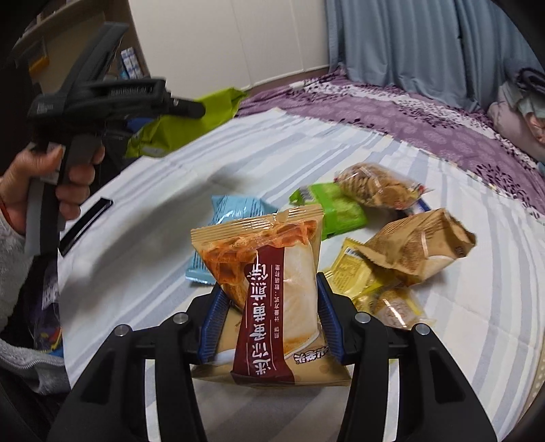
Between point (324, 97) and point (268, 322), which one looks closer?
point (268, 322)

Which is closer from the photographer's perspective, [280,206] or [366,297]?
[366,297]

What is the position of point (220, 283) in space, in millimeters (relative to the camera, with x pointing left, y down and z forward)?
(25, 29, 96)

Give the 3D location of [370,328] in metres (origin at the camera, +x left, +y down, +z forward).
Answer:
(-0.038, 0.040, 0.066)

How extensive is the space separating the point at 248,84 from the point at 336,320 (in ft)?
3.42

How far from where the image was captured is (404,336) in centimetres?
6.5

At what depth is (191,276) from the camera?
0.626ft

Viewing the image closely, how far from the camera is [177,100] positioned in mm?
149

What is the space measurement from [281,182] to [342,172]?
4.31 inches

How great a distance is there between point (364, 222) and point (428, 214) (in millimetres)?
81

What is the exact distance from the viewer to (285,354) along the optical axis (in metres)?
0.07

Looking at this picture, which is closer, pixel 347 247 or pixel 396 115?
pixel 347 247

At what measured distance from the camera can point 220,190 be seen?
31.4 centimetres

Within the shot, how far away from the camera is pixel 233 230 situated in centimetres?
10.6

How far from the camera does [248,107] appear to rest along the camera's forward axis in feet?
2.79

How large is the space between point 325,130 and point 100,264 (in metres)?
0.63

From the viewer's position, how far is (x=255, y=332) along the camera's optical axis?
0.258 ft
